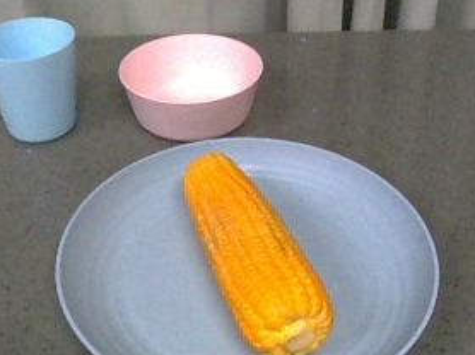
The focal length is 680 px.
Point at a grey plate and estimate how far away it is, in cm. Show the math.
Position in the image: (132, 292)
Edge pixels: (55, 276), (439, 276)
Size in the image = 439 - 55 = 384 px
True size: about 21.7 cm
Distance = focal length * true size / size in the image = 680 * 21.7 / 384 = 38.4 cm
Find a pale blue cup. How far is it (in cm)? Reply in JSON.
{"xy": [29, 75], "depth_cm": 50.8}
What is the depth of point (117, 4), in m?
0.733
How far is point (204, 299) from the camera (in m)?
0.400
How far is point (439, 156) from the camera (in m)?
0.528
